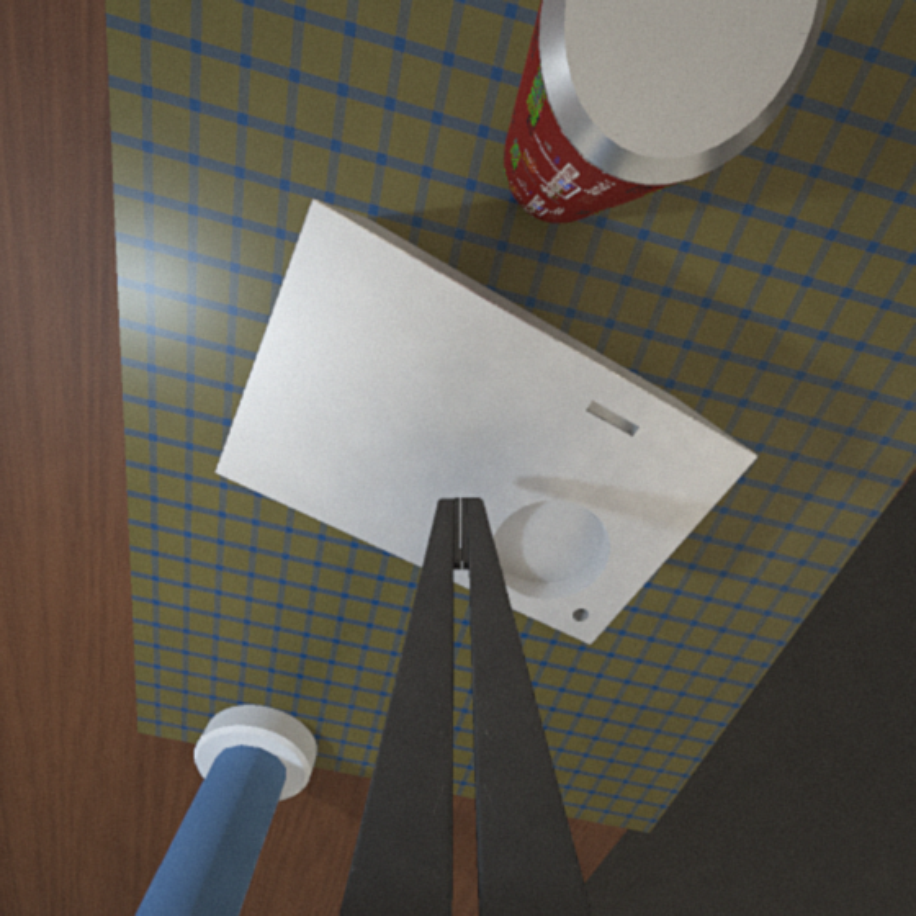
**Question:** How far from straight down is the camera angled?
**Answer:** 24°

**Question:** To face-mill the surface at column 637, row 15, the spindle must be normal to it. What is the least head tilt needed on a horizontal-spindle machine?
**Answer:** 90°

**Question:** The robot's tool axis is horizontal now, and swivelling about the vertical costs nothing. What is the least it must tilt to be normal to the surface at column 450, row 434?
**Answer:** 90°

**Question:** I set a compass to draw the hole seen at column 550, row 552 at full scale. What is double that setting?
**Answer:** 2 inches

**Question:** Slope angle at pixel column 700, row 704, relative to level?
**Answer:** 0°

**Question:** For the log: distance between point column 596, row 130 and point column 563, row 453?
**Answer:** 4 inches

